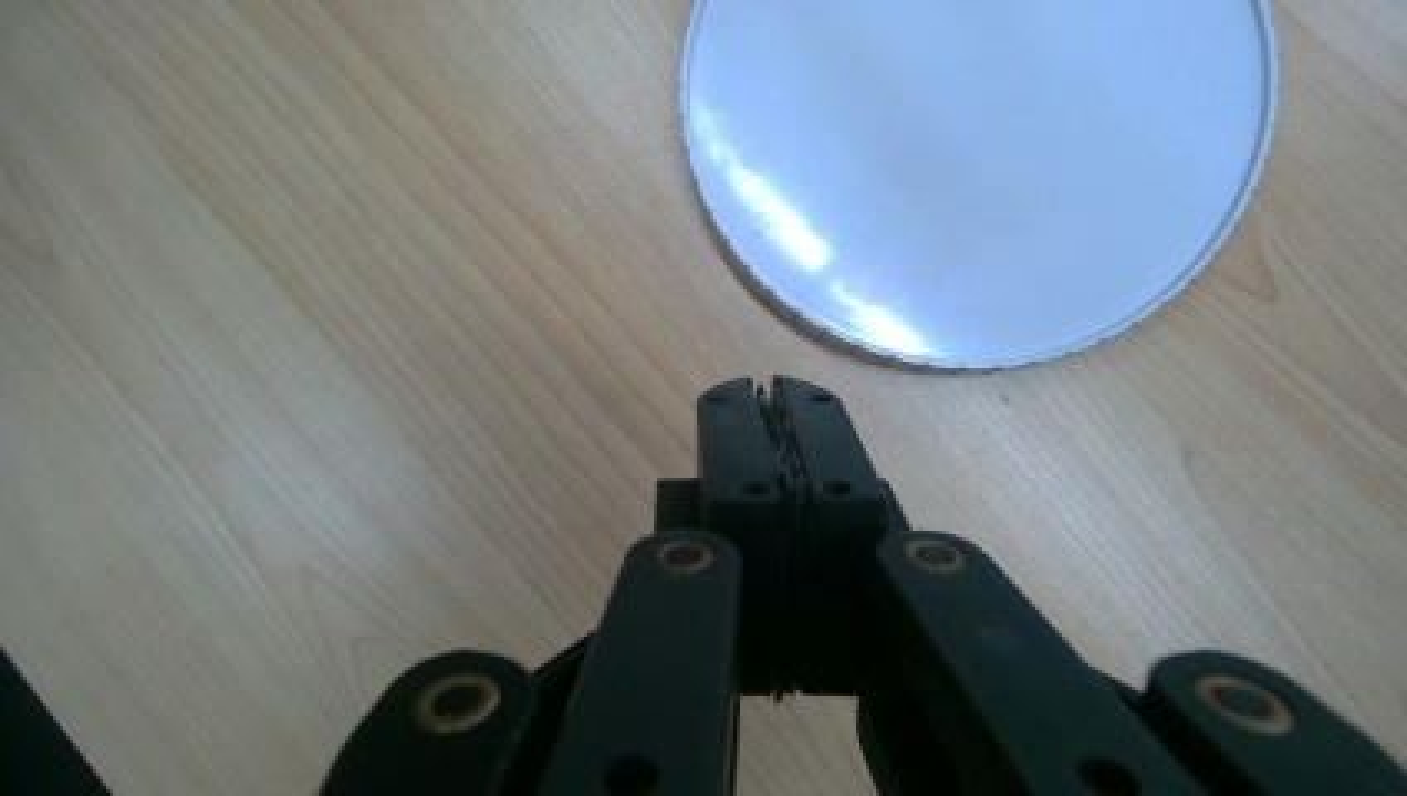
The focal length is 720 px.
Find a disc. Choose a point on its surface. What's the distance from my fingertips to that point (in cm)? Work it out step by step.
Where the fingertips would meet: at (758, 453), depth ≈ 11.2 cm
Disc: at (980, 164), depth ≈ 21.1 cm
Ahead = object depth - fingertip depth = 21.1 - 11.2 = 9.9 cm
Right of the fingertips ≈ 7.3 cm
Down from the fingertips ≈ -7.8 cm
Total distance = √(ahead² + right² + down²) = √(9.9² + 7.3² + (-7.8)²) = 14.6 cm
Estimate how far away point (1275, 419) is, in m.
0.211
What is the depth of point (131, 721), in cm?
23.9
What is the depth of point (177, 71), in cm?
24.6
